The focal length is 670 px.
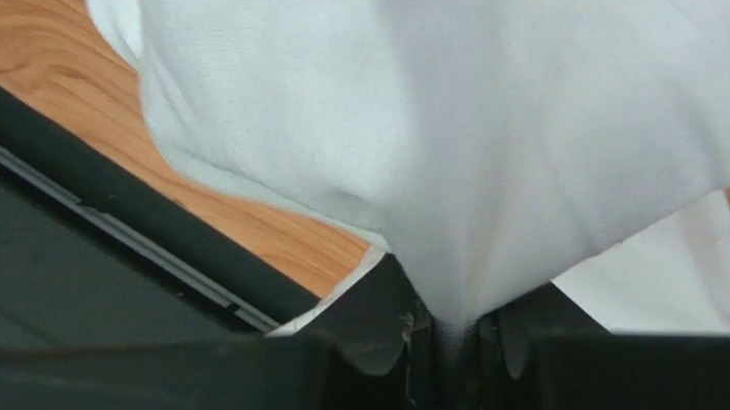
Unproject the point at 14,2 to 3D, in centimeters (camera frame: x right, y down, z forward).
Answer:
(-11.4, -6.8, 23.4)

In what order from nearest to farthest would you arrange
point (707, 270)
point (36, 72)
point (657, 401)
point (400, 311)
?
1. point (657, 401)
2. point (400, 311)
3. point (707, 270)
4. point (36, 72)

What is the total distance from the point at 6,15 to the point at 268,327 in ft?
0.45

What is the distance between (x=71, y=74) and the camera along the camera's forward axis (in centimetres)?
23.6

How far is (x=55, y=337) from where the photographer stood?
0.846ft

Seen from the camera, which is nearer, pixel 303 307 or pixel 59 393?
pixel 59 393

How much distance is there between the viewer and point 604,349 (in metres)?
0.03

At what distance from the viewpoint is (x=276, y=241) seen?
0.780 feet

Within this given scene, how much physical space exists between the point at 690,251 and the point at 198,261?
0.17m

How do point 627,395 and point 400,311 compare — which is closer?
point 627,395

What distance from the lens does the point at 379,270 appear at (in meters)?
0.11

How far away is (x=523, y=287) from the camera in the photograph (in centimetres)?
9.9

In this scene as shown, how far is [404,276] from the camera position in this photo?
108 mm

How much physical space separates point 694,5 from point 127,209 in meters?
0.20

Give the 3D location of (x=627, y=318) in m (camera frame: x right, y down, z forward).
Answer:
(0.090, 0.039, 0.221)

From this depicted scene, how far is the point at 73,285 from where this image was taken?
0.25 metres

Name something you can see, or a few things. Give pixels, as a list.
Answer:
- shirt [511, 61]

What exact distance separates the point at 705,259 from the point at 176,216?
7.13 inches
